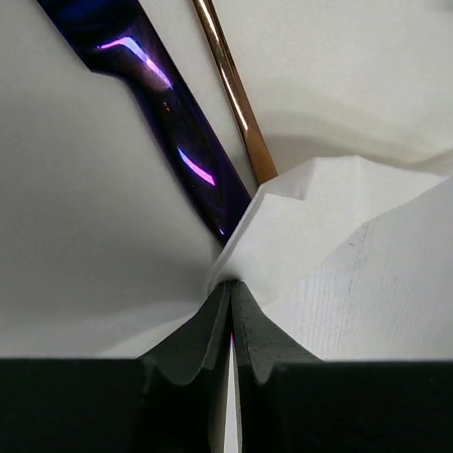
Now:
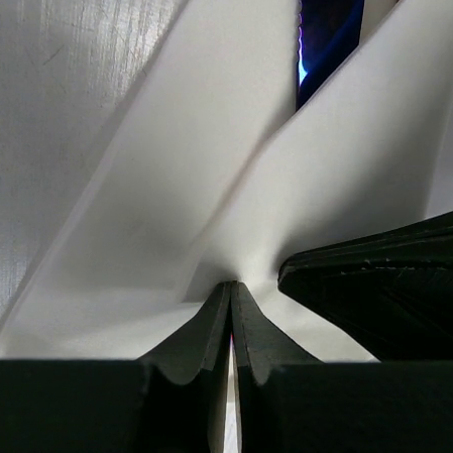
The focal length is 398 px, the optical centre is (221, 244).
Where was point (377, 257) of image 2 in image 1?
moved
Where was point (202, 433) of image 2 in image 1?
on the gripper
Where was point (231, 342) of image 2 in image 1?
on the gripper
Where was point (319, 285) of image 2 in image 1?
moved
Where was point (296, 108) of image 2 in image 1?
moved
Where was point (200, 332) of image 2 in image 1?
on the gripper
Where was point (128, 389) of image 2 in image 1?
on the gripper
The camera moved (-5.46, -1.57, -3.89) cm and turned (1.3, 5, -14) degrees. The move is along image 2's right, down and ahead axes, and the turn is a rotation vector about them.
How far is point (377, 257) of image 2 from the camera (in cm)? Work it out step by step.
In image 1: it moved, so can't triangulate
Estimated depth ~ 12.7 cm
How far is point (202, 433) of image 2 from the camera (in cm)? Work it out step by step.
In image 1: it moves with the camera, so can't triangulate
Estimated depth ~ 5.6 cm
